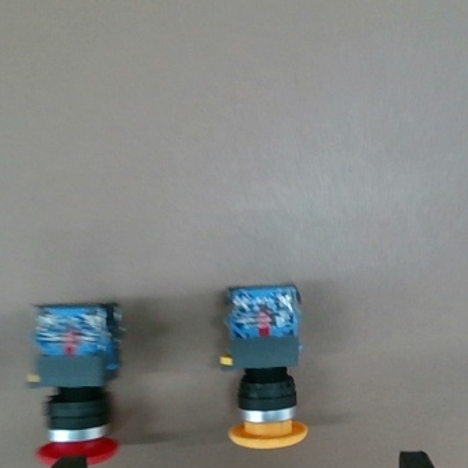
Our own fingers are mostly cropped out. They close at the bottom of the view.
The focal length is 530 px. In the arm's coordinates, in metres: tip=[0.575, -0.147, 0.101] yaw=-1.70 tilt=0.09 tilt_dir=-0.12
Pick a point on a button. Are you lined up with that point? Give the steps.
Button: pixel (265, 366)
Where the gripper would land: (255, 384)
Gap right in the picture ~ 0.005 m
Gap up in the picture ~ 0.010 m
Picture right, in the arm's axes = (cos(yaw), sin(yaw)) = (cos(-1.70), sin(-1.70)) = (-0.129, -0.992)
Picture up, in the arm's axes = (-sin(yaw), cos(yaw)) = (0.992, -0.129)
Move = gap right * picture right + gap up * picture up = 0.005 * (-0.129, -0.992) + 0.010 * (0.992, -0.129) = (0.009, -0.006) m
New position = tip + move = (0.575, -0.147) + (0.009, -0.006) = (0.584, -0.153) m
Distance to move = sqrt(0.009**2 + (-0.006)**2) = 0.011 m
Lined up (within 0.02 m)? 0.011 < 0.02, so yes
